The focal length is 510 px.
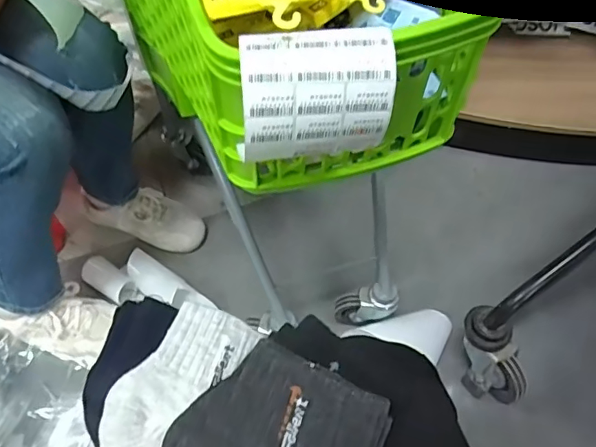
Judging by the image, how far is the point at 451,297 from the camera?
85.4 cm

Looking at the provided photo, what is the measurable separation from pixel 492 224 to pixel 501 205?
0.083 metres

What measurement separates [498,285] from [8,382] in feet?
2.477

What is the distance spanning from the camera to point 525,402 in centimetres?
79.3

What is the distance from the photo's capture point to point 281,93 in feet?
1.100

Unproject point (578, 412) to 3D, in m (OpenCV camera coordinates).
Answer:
(0.431, 0.290, 0.789)

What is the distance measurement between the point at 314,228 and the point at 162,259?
28.0 cm

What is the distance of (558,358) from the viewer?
32.57 inches

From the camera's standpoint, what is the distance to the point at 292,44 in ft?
1.112

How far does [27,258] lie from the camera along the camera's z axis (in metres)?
0.615

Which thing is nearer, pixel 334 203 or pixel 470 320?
pixel 470 320

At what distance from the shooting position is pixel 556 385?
80.7 centimetres

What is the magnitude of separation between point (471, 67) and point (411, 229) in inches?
21.48

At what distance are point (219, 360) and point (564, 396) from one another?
2.303 feet

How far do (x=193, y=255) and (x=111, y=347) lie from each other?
23.96 inches

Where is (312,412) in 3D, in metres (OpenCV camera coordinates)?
(0.007, 0.094, 0.256)

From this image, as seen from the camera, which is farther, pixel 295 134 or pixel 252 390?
pixel 295 134

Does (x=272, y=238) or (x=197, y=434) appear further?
(x=272, y=238)

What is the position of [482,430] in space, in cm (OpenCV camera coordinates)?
(27.1, 30.4, 75.4)

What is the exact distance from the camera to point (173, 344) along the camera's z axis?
0.303 m

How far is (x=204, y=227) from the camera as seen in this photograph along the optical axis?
95.2 cm

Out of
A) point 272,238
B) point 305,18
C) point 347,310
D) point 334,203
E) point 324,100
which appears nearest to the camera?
point 324,100

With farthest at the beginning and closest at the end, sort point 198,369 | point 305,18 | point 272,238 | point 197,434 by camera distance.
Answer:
point 272,238
point 305,18
point 198,369
point 197,434
